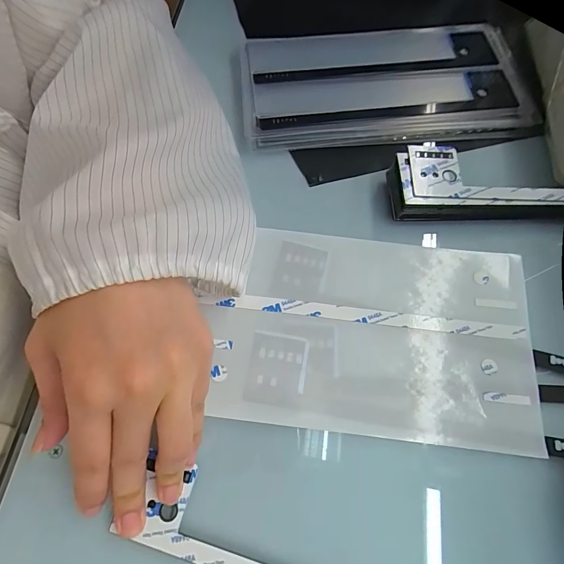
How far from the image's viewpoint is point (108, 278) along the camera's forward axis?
6.64 inches

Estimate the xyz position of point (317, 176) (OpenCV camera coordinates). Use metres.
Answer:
(0.029, -0.086, 0.280)

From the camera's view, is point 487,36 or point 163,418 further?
point 487,36

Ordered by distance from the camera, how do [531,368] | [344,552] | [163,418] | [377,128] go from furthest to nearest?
[377,128], [531,368], [344,552], [163,418]

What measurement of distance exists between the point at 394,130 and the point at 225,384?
0.797 ft

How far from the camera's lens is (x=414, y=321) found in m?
0.236

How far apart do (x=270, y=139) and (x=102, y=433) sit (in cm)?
23.3

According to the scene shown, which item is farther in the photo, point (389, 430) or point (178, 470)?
point (389, 430)

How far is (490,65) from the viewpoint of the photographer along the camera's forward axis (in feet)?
1.011

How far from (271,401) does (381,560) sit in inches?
4.09

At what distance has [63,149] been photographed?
7.79 inches

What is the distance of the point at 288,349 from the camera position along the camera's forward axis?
0.226m

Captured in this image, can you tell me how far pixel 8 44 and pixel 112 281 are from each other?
16.1cm

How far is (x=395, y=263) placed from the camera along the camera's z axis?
9.92 inches

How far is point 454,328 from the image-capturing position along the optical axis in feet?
0.770

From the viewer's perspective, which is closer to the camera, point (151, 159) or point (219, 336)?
point (151, 159)

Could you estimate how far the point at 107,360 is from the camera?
156 mm

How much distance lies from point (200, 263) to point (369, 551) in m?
0.187

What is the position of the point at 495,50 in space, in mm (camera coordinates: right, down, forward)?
(194, -210, 314)

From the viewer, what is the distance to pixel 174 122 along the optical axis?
0.216 metres

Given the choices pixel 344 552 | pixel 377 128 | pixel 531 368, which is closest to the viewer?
pixel 344 552

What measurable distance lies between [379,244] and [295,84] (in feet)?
0.518

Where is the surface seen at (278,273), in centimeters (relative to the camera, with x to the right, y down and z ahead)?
(-0.2, -0.6, 24.5)
